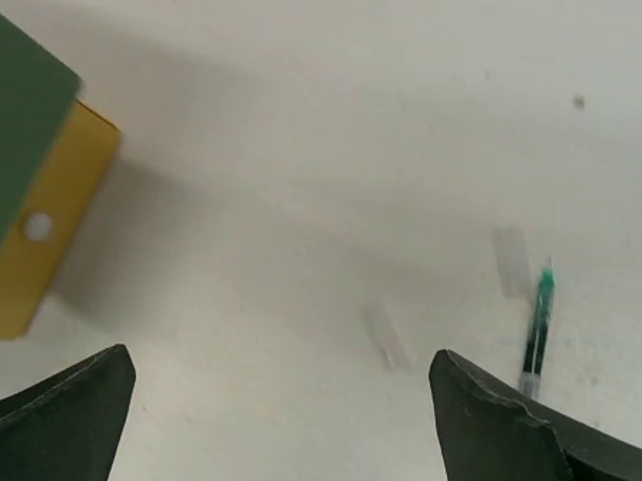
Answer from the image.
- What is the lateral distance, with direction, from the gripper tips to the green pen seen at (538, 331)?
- Something like 131 mm right.
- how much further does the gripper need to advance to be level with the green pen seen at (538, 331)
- Looks like 96 mm.
